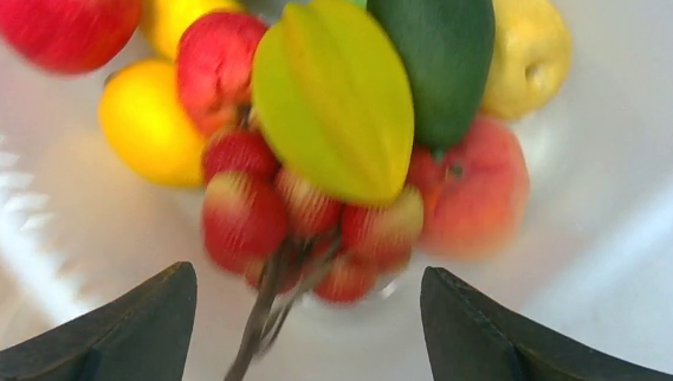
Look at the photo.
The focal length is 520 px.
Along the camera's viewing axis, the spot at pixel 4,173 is 20 cm out.
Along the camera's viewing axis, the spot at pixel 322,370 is 24 cm out.
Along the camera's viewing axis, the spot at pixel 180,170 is 29 cm out.
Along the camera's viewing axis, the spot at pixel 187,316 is 14 cm out.
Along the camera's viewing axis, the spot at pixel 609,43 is 24 cm out.
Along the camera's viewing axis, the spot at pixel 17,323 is 34 cm out.
